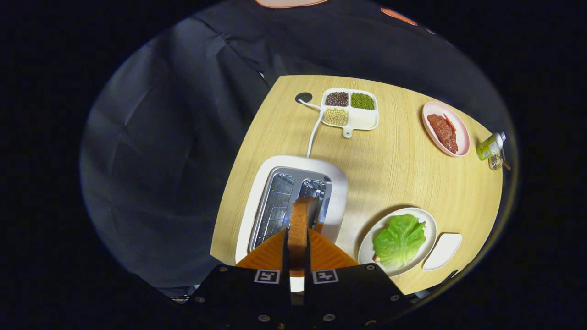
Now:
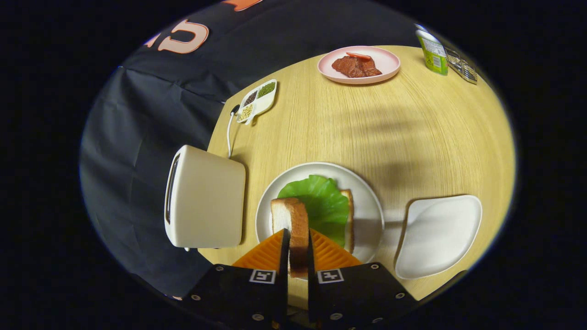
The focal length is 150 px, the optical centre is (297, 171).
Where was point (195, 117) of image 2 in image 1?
[222, 79]
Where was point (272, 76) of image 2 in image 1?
[361, 84]
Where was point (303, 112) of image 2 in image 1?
[404, 154]
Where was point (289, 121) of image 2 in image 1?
[392, 156]
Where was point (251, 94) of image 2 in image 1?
[334, 93]
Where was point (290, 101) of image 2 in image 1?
[391, 133]
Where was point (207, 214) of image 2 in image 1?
hidden
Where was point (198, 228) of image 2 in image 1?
hidden
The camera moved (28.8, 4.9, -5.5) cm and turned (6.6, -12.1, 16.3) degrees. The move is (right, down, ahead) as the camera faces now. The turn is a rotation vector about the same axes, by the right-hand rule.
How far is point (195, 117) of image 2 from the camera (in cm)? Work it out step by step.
Match in image 1: (222, 79)
Lens distortion: too large to triangulate
Estimated depth ≈ 73.1 cm
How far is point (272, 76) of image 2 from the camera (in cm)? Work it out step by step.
Match in image 1: (361, 84)
Lens distortion: too large to triangulate
Estimated depth ≈ 45.5 cm
